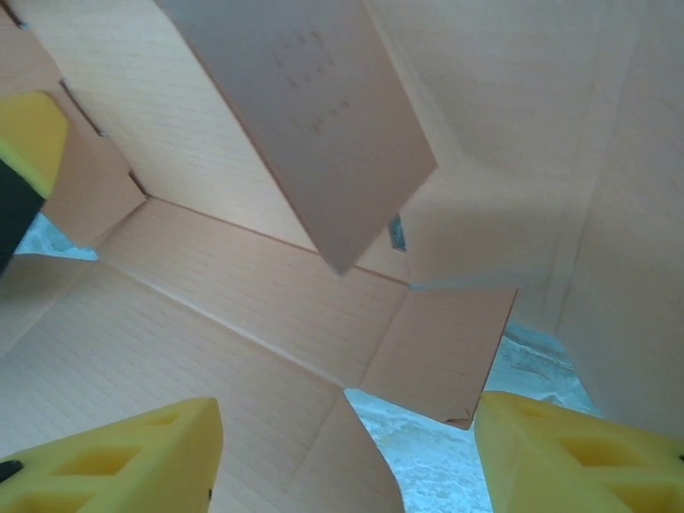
**Exercise: find the lateral displacement from the fingertips to the paper box seen at [210, 296]. Give it in cm.**
5.1cm to the left.

**If the end effector travels 4.9cm straight along where it's pointed, does it stop short of the paper box seen at [210, 296]? (Y/N)**
Y.

